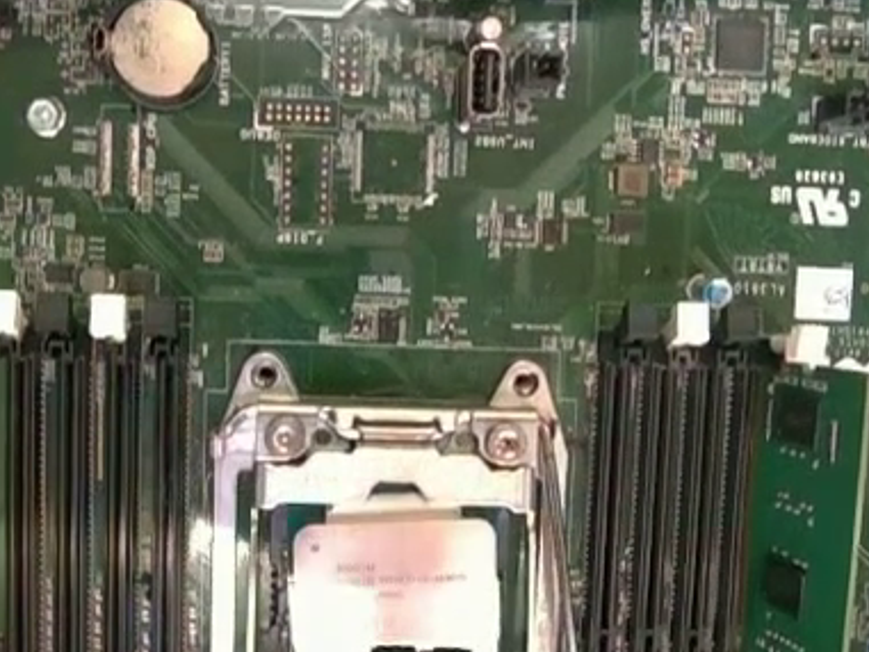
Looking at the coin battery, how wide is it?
0.020 m
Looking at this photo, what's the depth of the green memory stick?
0.184 m
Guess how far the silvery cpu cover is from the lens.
0.189 m
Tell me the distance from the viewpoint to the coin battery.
0.181 m
